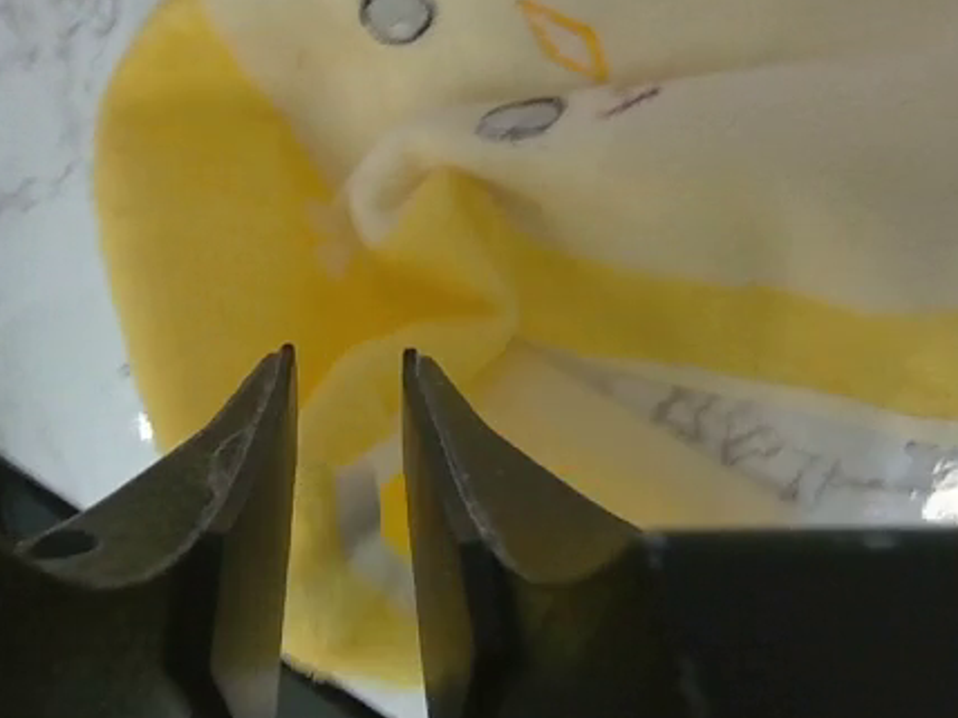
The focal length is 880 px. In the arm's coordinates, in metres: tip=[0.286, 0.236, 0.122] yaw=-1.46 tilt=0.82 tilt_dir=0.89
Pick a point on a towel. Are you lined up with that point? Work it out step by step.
Towel: pixel (594, 43)
Going straight down, the gripper lands at: (564, 247)
Gap right in the image ≈ 0.001 m
Gap up in the image ≈ 0.048 m
Image right, in the arm's axes = (cos(yaw), sin(yaw)) = (cos(-1.46), sin(-1.46)) = (0.111, -0.994)
Image up, in the arm's axes = (-sin(yaw), cos(yaw)) = (0.994, 0.111)
Move = gap right · image right + gap up · image up = 0.001 · (0.111, -0.994) + 0.048 · (0.994, 0.111) = (0.048, 0.004) m
Target = tip + move = (0.286, 0.236) + (0.048, 0.004) = (0.334, 0.240) m
Distance to move = √(0.048² + 0.004²) = 0.048 m
Lined up (within 0.02 m)? 0.048 ≥ 0.02, so no
